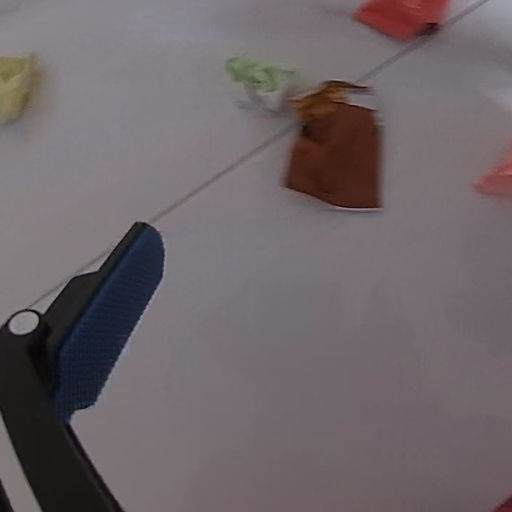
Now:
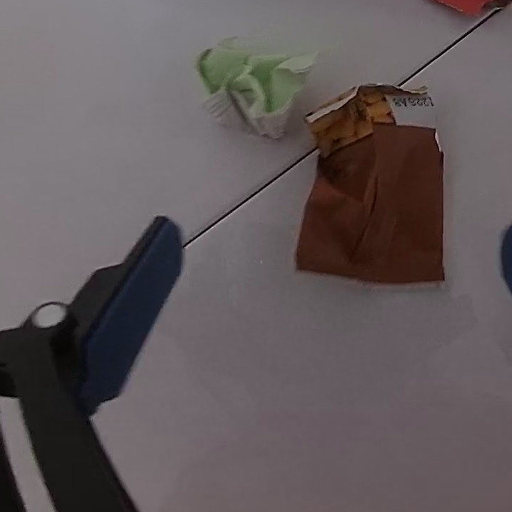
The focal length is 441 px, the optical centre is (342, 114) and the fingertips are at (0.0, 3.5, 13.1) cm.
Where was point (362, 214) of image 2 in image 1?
[327, 159]
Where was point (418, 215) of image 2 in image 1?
[362, 164]
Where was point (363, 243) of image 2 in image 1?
[327, 178]
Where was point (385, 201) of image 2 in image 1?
[341, 153]
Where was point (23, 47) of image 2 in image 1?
[94, 53]
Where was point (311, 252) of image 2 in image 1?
[295, 180]
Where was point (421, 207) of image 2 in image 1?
[364, 159]
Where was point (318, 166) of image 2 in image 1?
[302, 131]
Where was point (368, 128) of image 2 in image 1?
[331, 107]
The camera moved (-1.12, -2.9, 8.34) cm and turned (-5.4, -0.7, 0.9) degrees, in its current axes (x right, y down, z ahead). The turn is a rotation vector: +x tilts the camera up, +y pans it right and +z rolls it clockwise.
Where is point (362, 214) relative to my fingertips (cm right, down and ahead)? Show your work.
Same point in image 1: (327, 159)
Lens distortion: small
Corrected for the turn = (327, 159) rotated by (5.4, 0.7, -0.9) degrees = (333, 117)
Disparity in y = 117 - 214 = -97 px
Pixels from centre = 117 - 114 = 3 px
Depth = (focal length · move down - pixels from centre · move ahead) / disparity = (441 · (-2.9) - 3 · 8.34) / (-97) = (-1278.9 - 25.02) / (-97) = -1303.92 / (-97) = 13.4 cm
Right of the camera = (x - centre x) · depth / focal length = (362 - 342) · 13.4 / 441 = 0.6 cm
Down from the camera = (y - centre y) · depth / focal length = (214 - 114) · 13.4 / 441 = 3.0 cm
Offset = (right, down, depth) - fingertips = (0.6, 3.0, 13.4) - (0.0, 3.5, 13.1) = (0.6, -0.5, 0.3) cm
Is that point where the fingertips would close? yes
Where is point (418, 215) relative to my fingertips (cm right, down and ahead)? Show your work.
Same point in image 1: (362, 164)
Lens distortion: small
Corrected for the turn = (362, 164) rotated by (5.4, 0.7, -0.9) degrees = (368, 122)
Disparity in y = 122 - 215 = -93 px
Pixels from centre = 122 - 114 = 8 px
Depth = (focal length · move down - pixels from centre · move ahead) / disparity = (441 · (-2.9) - 8 · 8.34) / (-93) = (-1278.9 - 66.72) / (-93) = -1345.62 / (-93) = 14.5 cm
Right of the camera = (x - centre x) · depth / focal length = (418 - 342) · 14.5 / 441 = 2.5 cm
Down from the camera = (y - centre y) · depth / focal length = (215 - 114) · 14.5 / 441 = 3.3 cm
Offset = (right, down, depth) - fingertips = (2.5, 3.3, 14.5) - (0.0, 3.5, 13.1) = (2.5, -0.2, 1.4) cm
Is that point where the fingertips would close? maybe
